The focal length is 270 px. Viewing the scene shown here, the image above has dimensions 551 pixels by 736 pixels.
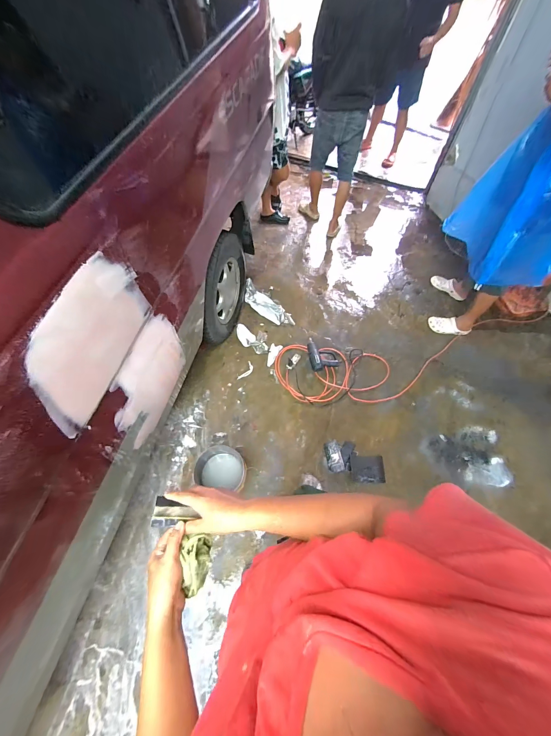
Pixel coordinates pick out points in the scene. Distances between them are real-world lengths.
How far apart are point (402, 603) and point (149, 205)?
926mm

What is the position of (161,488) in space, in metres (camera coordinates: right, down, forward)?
(-0.585, 0.629, 1.432)

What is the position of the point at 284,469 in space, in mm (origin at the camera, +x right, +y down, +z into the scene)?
(58, 556, 1477)

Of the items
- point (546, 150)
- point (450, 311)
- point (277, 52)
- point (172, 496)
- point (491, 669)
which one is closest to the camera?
point (491, 669)

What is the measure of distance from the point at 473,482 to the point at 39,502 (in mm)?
1821

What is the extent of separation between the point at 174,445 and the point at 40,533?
0.88m

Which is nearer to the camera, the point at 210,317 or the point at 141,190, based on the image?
the point at 141,190

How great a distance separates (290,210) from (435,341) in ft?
5.87

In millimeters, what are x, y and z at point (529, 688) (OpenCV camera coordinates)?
(134, 169, 139)

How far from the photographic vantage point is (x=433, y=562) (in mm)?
210

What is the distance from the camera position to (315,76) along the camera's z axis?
5.680 feet

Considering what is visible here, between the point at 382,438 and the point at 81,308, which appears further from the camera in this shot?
the point at 382,438

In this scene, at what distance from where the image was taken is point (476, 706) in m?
0.15

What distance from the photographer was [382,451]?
56.60 inches

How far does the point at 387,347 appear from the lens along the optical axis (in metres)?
1.88

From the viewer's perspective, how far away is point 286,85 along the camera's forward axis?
163.0 cm

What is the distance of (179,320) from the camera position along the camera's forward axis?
103.8cm

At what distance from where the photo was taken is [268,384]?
169.5 cm

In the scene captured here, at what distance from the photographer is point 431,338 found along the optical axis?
6.092ft

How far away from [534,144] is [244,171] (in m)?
1.36

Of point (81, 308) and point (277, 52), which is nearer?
point (81, 308)

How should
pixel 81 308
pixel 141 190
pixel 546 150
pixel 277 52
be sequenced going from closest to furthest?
1. pixel 81 308
2. pixel 141 190
3. pixel 546 150
4. pixel 277 52

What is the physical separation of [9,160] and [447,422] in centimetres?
197.4
